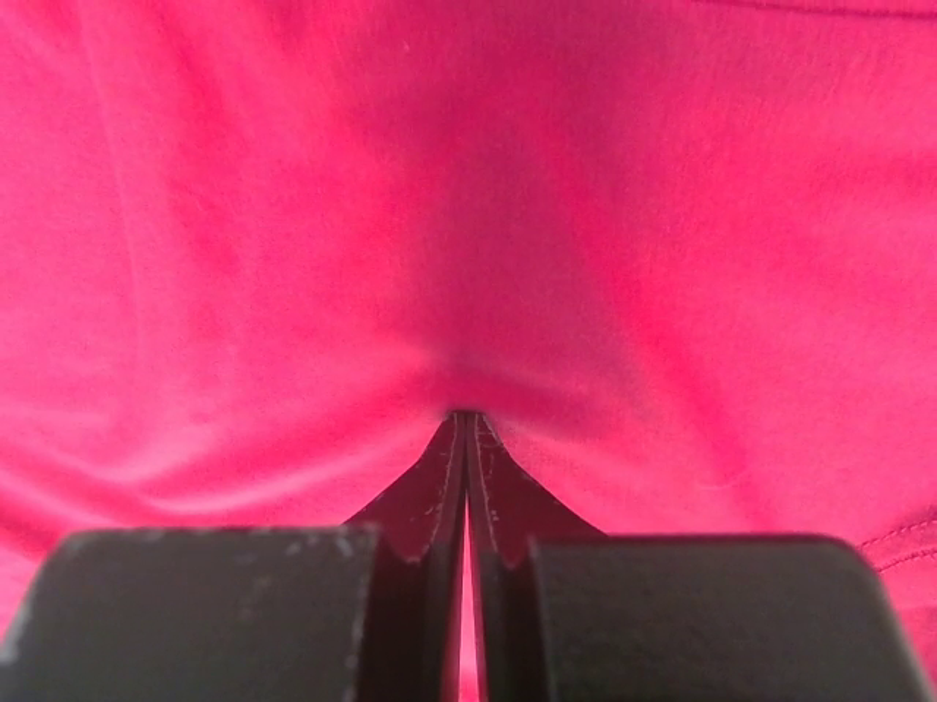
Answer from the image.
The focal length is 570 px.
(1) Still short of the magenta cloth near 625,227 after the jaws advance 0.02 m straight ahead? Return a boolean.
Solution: false
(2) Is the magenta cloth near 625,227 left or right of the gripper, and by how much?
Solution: right 1.2 in
